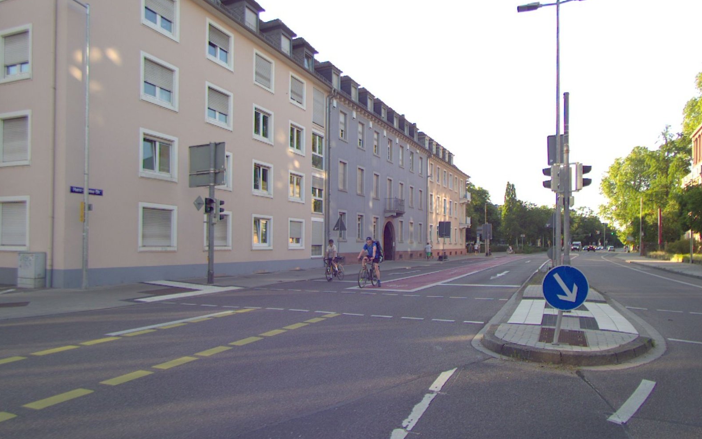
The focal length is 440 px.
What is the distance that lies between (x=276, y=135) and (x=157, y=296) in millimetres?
13437

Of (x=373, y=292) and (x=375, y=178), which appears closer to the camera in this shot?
(x=373, y=292)

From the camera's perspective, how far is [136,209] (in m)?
16.0

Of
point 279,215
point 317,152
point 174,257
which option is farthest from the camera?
point 317,152

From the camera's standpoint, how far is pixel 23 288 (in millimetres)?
12449

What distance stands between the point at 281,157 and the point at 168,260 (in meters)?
9.27

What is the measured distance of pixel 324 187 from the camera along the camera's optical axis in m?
28.5

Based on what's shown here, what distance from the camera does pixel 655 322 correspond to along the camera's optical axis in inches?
316

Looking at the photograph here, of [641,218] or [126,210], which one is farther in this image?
[641,218]

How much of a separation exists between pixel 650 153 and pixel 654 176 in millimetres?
4151

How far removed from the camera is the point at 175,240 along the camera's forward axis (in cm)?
1752

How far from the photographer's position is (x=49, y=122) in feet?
45.4

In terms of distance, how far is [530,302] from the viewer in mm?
10155

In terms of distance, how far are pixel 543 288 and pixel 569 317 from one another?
2.81m

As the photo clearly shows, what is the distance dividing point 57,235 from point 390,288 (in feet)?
34.1

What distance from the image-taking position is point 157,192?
1683cm

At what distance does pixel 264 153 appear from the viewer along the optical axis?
75.4ft

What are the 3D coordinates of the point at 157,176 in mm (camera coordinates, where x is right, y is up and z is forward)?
(-7357, 1552, 16847)

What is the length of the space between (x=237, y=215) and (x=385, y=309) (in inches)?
525

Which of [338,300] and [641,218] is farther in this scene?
[641,218]

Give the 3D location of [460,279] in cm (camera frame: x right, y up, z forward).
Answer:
(426, -224, 1672)

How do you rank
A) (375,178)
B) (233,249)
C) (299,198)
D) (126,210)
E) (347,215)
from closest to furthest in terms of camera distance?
1. (126,210)
2. (233,249)
3. (299,198)
4. (347,215)
5. (375,178)

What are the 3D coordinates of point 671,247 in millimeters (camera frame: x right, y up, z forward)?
(34784, -2896, 46341)
